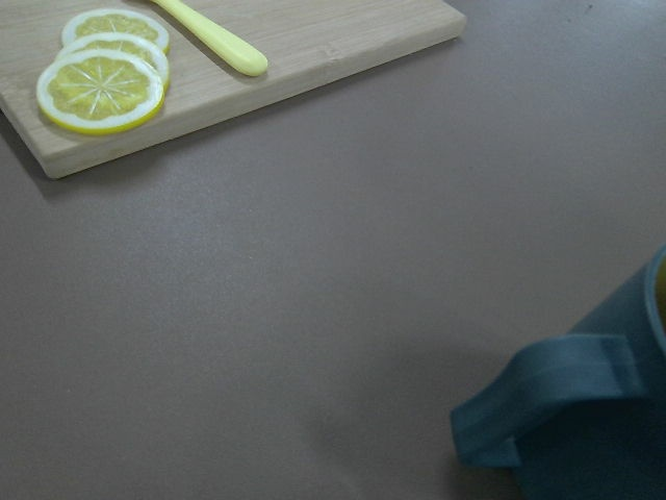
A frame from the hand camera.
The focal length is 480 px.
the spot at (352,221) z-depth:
256 mm
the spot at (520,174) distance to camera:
307 mm
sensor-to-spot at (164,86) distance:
255 mm
